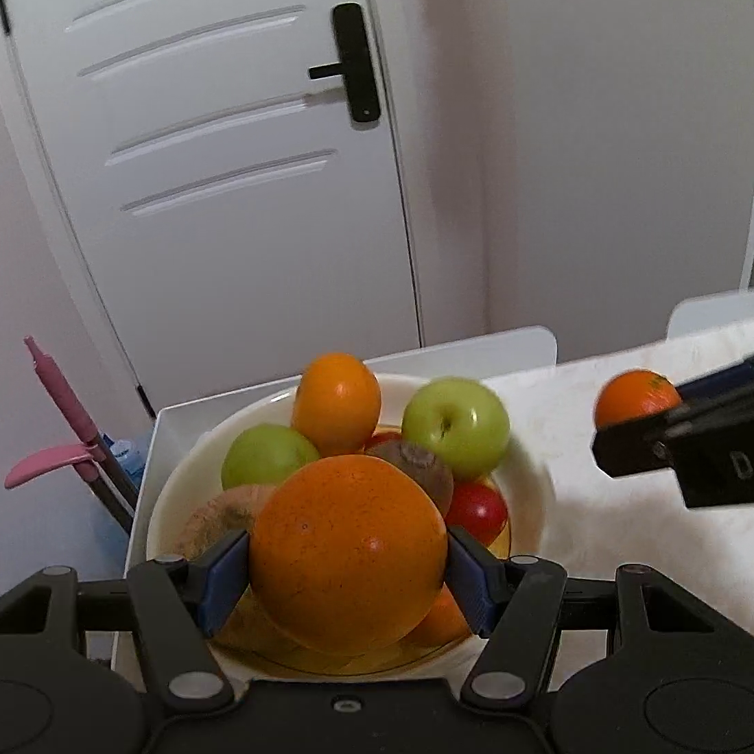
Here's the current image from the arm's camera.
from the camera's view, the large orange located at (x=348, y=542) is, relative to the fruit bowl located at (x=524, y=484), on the left.
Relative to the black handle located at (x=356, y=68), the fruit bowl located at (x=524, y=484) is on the right in the image.
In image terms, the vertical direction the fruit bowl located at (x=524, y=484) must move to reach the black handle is up.
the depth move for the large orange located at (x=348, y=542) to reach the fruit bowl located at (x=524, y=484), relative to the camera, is farther
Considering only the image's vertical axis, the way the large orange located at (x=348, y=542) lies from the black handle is down.
